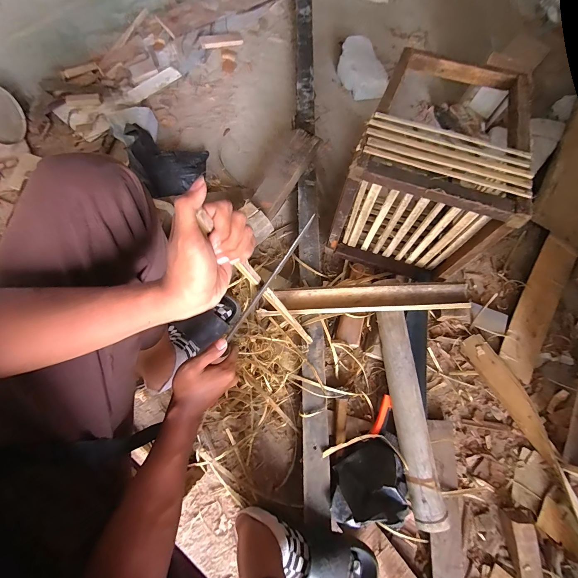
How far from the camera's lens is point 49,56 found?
91.8 centimetres

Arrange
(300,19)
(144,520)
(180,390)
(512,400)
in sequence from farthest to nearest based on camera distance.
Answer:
(300,19), (512,400), (180,390), (144,520)

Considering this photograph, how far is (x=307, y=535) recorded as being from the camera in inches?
22.27

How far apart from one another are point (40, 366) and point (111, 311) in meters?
0.09

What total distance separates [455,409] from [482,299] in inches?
11.54

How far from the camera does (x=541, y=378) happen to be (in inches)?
28.48

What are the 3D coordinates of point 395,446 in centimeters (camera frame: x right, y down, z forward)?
(23.2, 34.1, 62.7)

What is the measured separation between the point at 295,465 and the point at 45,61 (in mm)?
1400

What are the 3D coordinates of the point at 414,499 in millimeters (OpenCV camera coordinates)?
(256, 430, 591)

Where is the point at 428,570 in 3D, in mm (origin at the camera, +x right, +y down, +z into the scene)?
(288, 581, 595)

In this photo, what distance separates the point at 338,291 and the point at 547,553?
69.9 centimetres

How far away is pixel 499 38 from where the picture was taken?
105.1cm

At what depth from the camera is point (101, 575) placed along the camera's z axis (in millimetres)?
286

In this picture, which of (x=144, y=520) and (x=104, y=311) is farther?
(x=144, y=520)

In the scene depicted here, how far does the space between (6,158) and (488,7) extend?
1740 mm

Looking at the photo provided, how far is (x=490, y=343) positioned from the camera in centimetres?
72.3

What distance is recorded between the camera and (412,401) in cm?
63.3

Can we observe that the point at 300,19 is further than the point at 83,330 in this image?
Yes

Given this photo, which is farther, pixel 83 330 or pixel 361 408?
pixel 361 408

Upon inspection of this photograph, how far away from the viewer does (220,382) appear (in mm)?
424

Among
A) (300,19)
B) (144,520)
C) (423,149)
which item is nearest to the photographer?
(144,520)

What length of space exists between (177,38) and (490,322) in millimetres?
1304

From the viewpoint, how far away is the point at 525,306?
750 millimetres
